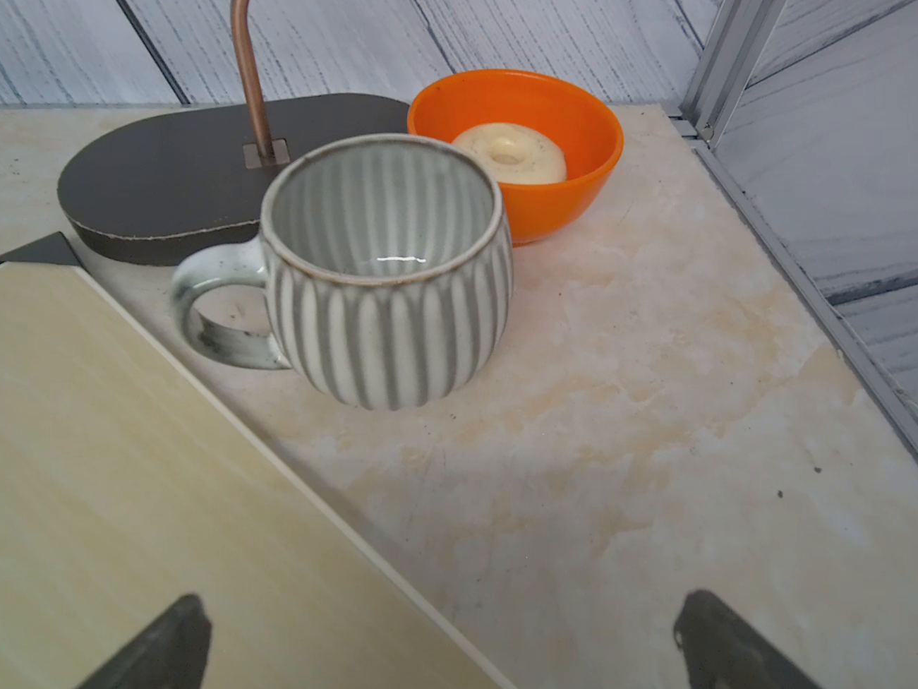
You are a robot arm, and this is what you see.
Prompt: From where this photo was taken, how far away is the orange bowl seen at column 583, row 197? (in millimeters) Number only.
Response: 241

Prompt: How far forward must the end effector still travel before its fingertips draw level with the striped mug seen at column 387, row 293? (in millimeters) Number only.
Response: 69

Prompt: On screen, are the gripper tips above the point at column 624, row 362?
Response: no

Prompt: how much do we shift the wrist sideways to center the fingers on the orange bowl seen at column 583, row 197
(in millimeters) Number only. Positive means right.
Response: 66

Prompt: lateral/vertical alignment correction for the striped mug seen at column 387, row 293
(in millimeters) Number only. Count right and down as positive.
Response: (-20, -33)

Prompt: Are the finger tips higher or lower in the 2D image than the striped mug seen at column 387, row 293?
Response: lower

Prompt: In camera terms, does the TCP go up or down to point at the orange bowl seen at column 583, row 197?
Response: up

